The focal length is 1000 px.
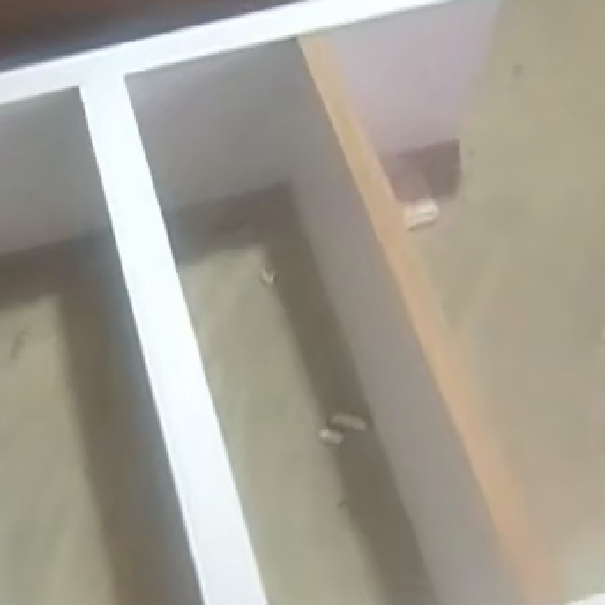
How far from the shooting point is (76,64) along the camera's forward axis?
129.4cm

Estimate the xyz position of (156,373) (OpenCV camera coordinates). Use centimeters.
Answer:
(-16.5, 7.6, 113.3)

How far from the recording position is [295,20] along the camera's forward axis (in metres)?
1.333

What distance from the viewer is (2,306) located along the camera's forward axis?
154.3 centimetres

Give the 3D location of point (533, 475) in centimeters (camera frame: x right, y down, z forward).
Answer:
(34.5, 25.4, 162.9)

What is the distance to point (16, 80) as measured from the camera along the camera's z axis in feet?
4.256

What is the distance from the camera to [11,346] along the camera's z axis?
153.7 centimetres

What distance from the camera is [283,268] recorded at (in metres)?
1.630

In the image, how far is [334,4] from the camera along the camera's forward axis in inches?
53.87

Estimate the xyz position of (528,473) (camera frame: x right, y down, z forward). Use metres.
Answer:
(0.338, 0.251, 1.629)

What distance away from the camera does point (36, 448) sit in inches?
59.49

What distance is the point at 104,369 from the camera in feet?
5.081
